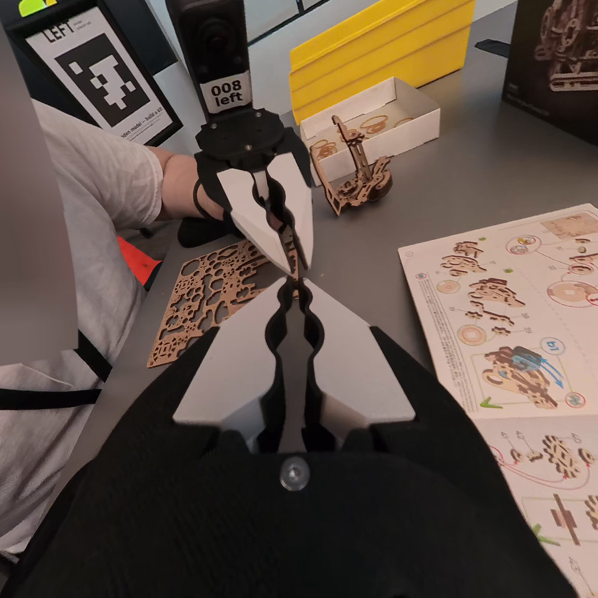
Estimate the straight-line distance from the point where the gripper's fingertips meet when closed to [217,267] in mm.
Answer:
216

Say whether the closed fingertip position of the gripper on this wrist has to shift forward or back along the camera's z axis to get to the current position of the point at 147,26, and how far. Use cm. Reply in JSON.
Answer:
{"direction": "forward", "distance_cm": 83.5}

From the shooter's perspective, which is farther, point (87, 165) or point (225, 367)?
point (87, 165)

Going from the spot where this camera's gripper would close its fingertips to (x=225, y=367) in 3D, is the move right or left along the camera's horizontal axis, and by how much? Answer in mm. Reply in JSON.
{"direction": "left", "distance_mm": 21}

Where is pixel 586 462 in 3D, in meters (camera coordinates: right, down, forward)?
(0.135, 0.077, 0.117)

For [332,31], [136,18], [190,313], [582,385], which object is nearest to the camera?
[582,385]

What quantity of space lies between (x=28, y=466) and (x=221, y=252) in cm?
28.8

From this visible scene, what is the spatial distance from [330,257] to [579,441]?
0.696 ft

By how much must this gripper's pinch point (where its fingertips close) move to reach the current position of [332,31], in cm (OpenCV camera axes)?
(6.9, -52.2, 34.9)

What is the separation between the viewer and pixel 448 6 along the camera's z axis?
1.152 ft

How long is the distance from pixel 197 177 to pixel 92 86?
0.60 meters

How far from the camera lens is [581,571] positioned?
102mm

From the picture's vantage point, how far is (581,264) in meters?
0.16

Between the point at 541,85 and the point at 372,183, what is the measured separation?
195 millimetres

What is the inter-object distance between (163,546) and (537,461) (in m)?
0.17

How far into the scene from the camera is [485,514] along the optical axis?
4.8cm

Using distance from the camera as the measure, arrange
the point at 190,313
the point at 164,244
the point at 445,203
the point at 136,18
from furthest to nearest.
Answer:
1. the point at 164,244
2. the point at 136,18
3. the point at 190,313
4. the point at 445,203

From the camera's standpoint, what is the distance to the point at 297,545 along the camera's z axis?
4.1 cm

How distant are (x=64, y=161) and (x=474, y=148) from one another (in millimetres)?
480

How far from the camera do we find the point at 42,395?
0.776 feet

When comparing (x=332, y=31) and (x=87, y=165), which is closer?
(x=87, y=165)

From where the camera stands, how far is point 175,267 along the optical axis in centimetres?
37.9

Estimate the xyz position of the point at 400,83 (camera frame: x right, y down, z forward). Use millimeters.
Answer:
(161, -341, 396)

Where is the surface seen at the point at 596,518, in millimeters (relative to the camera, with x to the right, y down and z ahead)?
(128, 94, 108)

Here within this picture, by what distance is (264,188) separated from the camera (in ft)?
0.76

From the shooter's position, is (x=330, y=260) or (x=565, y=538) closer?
(x=565, y=538)

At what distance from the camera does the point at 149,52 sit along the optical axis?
1.03m
